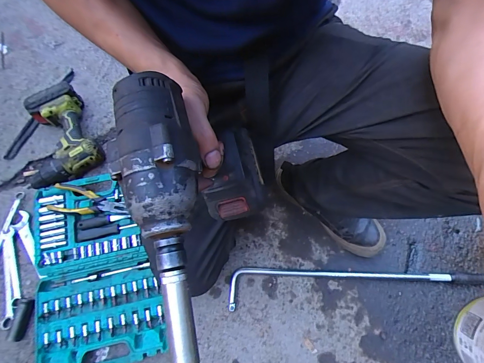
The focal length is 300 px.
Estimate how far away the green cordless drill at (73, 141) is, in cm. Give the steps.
Endpoints: (36, 93), (71, 179)
Real span ≈ 22.1 cm
Apparent span = √((71 − 36)² + (179 − 93)²) = 93 px
Depth = focal length × real span ÷ apparent span = 300 × 22.1 ÷ 93 = 71.3 cm
